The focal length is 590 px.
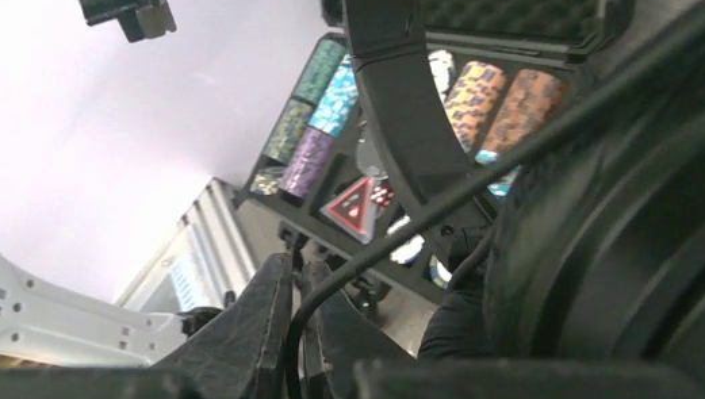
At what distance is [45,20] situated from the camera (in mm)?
589

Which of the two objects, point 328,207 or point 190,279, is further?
point 190,279

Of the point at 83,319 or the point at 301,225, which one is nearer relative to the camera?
the point at 83,319

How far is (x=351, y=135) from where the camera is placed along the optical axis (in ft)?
1.858

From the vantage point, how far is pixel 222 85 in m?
0.727

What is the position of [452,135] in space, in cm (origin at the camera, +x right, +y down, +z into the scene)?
(3.0, -1.9, 18.0)

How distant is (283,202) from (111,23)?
276 millimetres

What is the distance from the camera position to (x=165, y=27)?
0.371 ft

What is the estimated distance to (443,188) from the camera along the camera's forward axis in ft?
0.562

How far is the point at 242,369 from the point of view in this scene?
0.255ft

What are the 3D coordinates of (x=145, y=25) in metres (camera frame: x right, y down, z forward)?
(-0.040, -0.034, 0.111)

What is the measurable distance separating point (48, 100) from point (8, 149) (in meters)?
0.078

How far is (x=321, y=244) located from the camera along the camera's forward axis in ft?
1.806

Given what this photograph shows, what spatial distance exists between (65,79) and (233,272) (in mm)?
295

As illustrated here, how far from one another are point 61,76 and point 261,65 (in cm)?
23.7

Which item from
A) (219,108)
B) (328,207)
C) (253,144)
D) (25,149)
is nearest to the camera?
(328,207)

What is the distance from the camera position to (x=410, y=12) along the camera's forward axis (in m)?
0.175

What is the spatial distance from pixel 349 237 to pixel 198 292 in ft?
0.973

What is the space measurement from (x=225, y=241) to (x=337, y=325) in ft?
2.167

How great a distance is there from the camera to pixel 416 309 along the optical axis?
513mm

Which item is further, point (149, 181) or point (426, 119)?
point (149, 181)

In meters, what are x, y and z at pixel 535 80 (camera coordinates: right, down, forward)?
(0.131, -0.086, 0.436)

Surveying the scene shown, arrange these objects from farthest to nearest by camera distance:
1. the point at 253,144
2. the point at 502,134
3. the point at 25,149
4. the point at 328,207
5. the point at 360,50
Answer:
the point at 253,144 → the point at 25,149 → the point at 328,207 → the point at 502,134 → the point at 360,50
